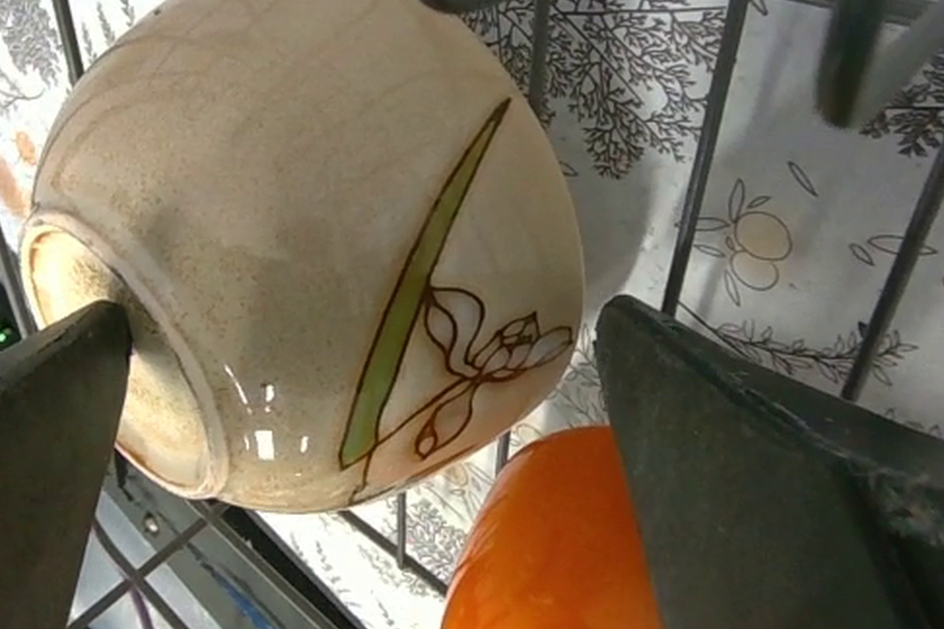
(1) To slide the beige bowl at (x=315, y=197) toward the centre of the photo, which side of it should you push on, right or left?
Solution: Left
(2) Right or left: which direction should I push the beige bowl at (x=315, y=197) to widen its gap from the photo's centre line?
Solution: Left
